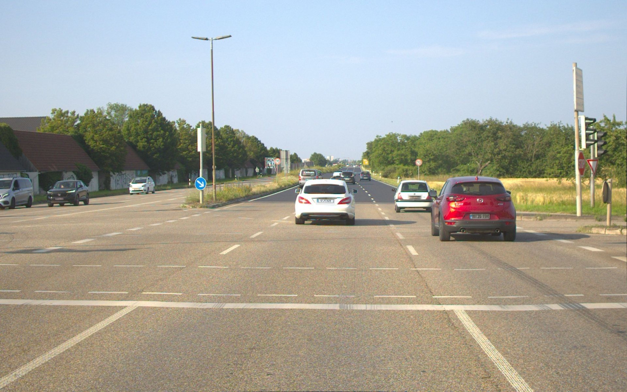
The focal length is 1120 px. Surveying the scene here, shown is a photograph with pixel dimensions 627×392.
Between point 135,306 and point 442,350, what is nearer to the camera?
point 442,350

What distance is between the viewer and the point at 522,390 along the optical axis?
27.5 feet

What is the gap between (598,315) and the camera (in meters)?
12.9

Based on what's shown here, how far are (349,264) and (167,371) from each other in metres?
11.3

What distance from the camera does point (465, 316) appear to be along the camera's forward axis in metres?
12.8

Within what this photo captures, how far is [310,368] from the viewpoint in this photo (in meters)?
9.35

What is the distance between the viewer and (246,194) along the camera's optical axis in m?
64.9

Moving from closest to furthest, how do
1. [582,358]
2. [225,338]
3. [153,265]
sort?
[582,358] < [225,338] < [153,265]

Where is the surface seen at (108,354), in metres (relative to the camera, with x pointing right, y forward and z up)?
(-1.80, 9.92, -1.43)

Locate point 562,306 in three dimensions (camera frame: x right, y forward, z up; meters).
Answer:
(3.09, 13.79, -1.41)

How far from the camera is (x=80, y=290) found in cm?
1538

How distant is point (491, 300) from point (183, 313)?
413 cm

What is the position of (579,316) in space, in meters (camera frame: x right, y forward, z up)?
(3.06, 12.77, -1.40)

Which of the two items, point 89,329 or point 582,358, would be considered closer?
point 582,358

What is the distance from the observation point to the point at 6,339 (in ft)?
34.8

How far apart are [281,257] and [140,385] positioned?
13498 millimetres

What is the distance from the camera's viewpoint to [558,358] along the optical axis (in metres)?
9.95

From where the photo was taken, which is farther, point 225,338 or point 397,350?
point 225,338

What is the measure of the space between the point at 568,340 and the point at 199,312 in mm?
4399

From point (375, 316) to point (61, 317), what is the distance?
3.53 metres

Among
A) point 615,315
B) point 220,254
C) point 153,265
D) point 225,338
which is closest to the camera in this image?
point 225,338

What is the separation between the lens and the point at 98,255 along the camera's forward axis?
2217 cm

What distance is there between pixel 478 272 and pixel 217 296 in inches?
223
